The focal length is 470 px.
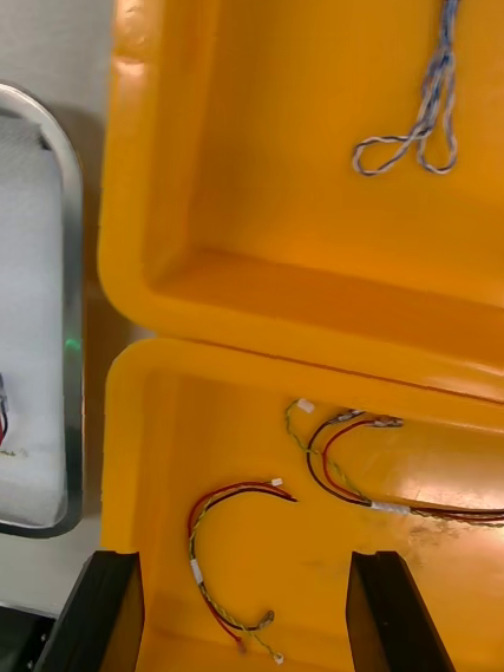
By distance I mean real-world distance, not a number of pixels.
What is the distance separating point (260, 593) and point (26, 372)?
220 millimetres

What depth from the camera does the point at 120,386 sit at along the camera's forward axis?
195 mm

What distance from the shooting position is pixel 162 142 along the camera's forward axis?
0.543ft

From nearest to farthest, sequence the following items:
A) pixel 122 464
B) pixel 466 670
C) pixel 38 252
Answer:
1. pixel 122 464
2. pixel 38 252
3. pixel 466 670

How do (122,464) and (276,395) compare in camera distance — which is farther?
(276,395)

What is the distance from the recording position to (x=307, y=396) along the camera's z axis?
0.19 m

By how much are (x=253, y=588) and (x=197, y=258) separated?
0.792 ft

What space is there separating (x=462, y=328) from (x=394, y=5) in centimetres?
13.6

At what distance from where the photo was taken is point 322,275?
0.23 metres

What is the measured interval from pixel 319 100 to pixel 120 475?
19.0 centimetres

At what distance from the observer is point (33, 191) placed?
0.23m

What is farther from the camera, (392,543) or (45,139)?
(392,543)

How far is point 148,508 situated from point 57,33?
243mm

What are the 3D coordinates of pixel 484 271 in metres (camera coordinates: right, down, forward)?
(0.112, -0.031, 0.225)

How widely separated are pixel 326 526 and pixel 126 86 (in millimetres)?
265

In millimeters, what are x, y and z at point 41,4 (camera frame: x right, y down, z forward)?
(-91, -145, 200)

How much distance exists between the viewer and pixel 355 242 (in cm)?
22.6

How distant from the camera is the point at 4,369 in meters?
0.27

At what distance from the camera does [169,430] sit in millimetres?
279

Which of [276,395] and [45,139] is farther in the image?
[276,395]

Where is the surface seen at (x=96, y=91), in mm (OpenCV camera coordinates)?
(-72, -113, 213)

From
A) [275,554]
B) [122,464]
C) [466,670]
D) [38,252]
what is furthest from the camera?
[466,670]

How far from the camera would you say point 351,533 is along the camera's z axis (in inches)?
11.72
